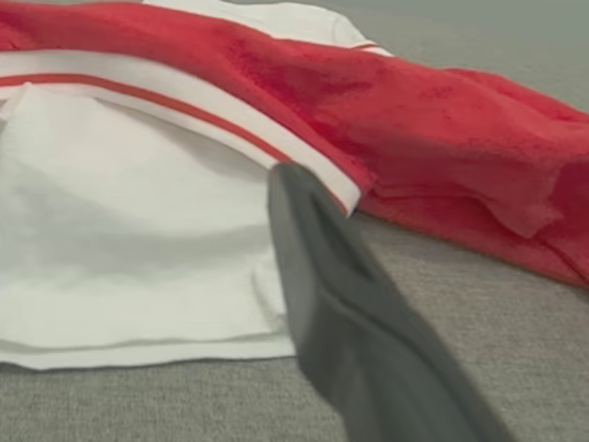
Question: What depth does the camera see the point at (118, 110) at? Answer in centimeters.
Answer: 23.9

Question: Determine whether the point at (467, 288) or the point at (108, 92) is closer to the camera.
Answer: point at (108, 92)

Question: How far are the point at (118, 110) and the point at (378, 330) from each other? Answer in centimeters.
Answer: 17.7

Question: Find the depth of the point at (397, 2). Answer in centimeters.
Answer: 89.2

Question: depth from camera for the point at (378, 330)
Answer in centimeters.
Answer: 8.3

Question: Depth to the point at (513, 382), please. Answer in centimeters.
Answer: 26.4

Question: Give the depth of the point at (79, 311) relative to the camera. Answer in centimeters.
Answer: 21.3

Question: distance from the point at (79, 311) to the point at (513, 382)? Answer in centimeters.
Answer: 14.4

